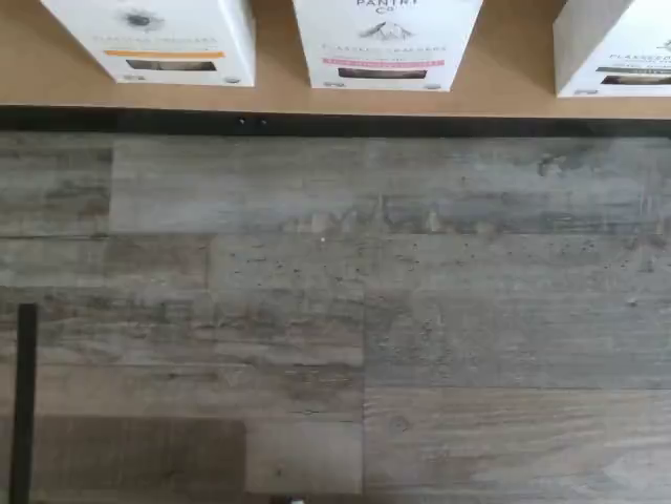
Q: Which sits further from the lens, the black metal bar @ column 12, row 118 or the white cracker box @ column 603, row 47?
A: black metal bar
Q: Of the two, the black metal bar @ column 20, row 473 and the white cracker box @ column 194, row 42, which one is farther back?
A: black metal bar
